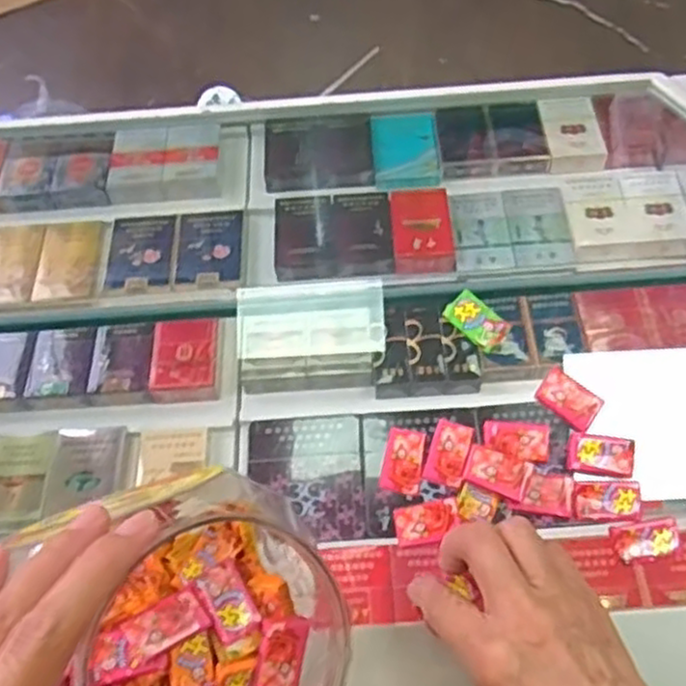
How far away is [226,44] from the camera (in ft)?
4.734

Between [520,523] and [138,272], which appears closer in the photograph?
[520,523]

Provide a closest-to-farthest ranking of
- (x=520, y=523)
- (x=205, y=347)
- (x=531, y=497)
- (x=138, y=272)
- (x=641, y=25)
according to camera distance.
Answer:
(x=520, y=523), (x=531, y=497), (x=205, y=347), (x=138, y=272), (x=641, y=25)

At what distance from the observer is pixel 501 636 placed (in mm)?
314

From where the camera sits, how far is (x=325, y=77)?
1.403 meters

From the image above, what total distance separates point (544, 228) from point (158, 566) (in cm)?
48.4

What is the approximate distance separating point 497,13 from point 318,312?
1051mm

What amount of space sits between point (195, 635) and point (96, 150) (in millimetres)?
570

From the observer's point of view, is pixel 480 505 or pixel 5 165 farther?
pixel 5 165

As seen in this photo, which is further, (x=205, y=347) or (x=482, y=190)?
(x=482, y=190)

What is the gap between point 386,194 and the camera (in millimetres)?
726

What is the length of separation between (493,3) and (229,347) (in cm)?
110.2

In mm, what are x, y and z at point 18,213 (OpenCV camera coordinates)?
(-314, -125, 741)

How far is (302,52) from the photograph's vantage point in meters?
1.428

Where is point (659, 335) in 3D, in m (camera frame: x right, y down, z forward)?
(0.267, -0.006, 0.619)

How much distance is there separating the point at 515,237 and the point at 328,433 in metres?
0.260

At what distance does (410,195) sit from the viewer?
72.6 centimetres

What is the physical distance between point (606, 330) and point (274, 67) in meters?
1.004

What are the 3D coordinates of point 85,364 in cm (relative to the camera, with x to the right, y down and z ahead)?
(-21.8, 1.8, 63.7)

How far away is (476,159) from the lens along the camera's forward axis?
750 mm

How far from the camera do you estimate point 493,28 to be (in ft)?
4.738

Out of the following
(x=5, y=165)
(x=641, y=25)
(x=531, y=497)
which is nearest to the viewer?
(x=531, y=497)

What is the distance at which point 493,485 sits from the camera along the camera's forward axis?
1.294 feet
